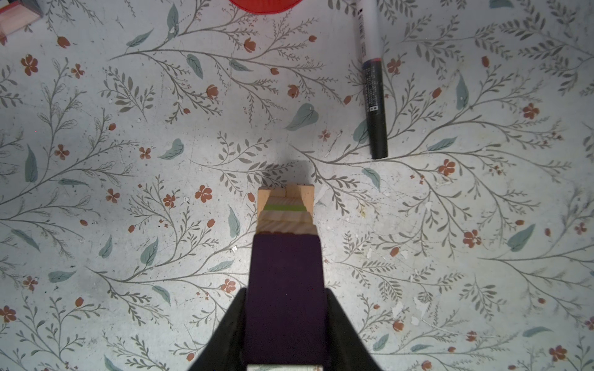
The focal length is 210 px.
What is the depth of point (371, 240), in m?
0.21
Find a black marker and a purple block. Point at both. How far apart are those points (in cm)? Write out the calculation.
Black marker: at (368, 21), depth ≈ 17.7 cm
Purple block: at (285, 299), depth ≈ 7.8 cm
Offset in the image plane ≈ 18.4 cm
Depth offset = 17.7 - 7.8 = 9.9 cm
Straight-line distance = √(offset in the image plane² + depth offset²) = √(18.4² + 9.9²) = 20.9 cm
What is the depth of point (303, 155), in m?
0.21
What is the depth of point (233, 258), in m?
0.22
